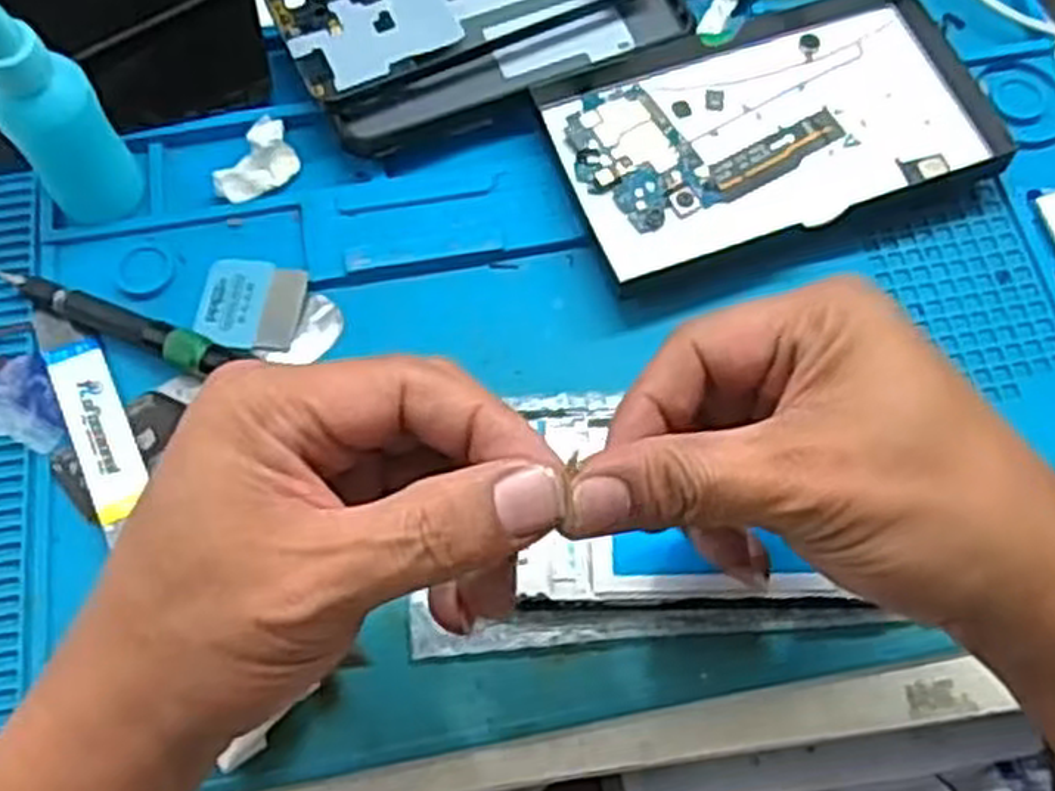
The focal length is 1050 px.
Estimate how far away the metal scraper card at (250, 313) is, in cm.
42.0
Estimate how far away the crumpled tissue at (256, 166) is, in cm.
44.2
